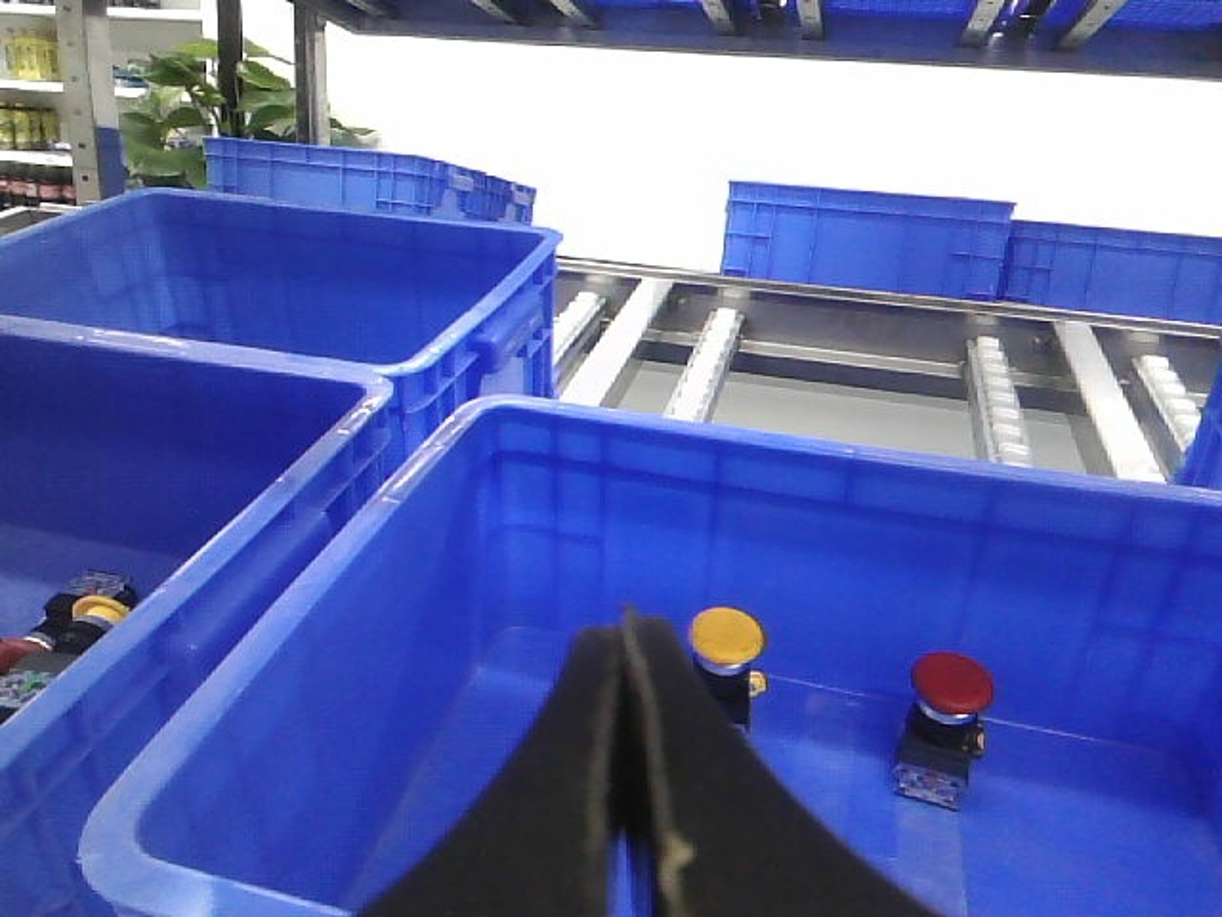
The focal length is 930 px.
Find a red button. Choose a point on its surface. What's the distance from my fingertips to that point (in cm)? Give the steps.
Where the fingertips would meet: at (623, 692), depth ≈ 11.7 cm
Red button: at (951, 682), depth ≈ 43.6 cm
Forward = object depth − fingertip depth = 43.6 − 11.7 = 31.9 cm
Right of the fingertips ≈ 15.4 cm
Down from the fingertips ≈ 8.1 cm
Straight-line distance = √(forward² + right² + down²) = √(31.9² + 15.4² + 8.1²) = 36.3 cm
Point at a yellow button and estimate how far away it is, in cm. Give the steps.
Location: (728, 639)
Edges: (690, 637), (764, 637)
Size in pixels = 764 − 690 = 74 px
True size ≈ 3.6 cm
Distance = focal length × true size / size in pixels = 930 × 3.6 / 74 = 45.2 cm
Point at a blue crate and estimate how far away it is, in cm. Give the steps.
Location: (902, 243)
Edges: (727, 227), (1003, 252)
Size in pixels = √((1003 − 727)² + (252 − 227)²) = 277 px
True size ≈ 33.1 cm
Distance = focal length × true size / size in pixels = 930 × 33.1 / 277 = 111.1 cm
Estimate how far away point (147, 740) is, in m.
0.360
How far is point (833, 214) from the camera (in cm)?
116.0
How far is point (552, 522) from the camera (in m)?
0.523
